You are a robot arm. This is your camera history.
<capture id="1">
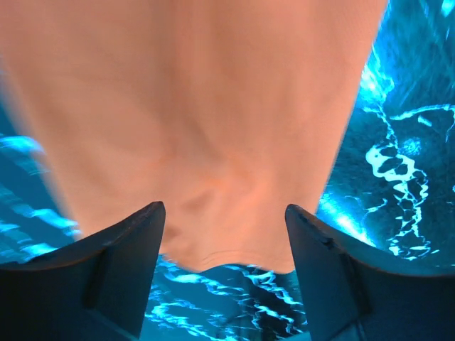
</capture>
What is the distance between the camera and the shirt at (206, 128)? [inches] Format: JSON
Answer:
{"value_in": 7.4}
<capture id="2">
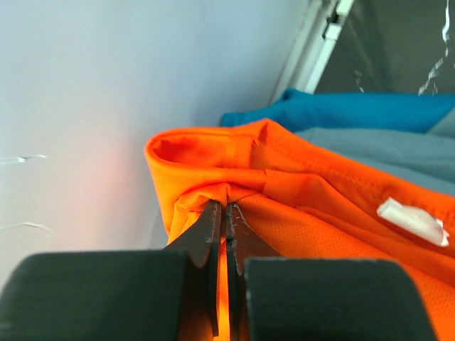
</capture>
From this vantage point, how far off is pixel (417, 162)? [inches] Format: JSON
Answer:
{"value_in": 5.3}
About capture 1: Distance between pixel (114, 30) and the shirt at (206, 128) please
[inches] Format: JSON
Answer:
{"value_in": 3.0}
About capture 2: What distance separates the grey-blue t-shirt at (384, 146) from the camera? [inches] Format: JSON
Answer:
{"value_in": 5.8}
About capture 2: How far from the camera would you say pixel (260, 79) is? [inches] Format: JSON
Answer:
{"value_in": 8.9}
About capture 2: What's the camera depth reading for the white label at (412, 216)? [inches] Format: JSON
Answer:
{"value_in": 4.6}
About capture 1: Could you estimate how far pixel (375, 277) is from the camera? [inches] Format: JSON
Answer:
{"value_in": 2.3}
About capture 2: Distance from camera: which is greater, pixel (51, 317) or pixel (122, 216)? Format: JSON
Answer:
{"value": "pixel (122, 216)"}
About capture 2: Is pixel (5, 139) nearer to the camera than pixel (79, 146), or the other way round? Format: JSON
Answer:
{"value": "pixel (5, 139)"}
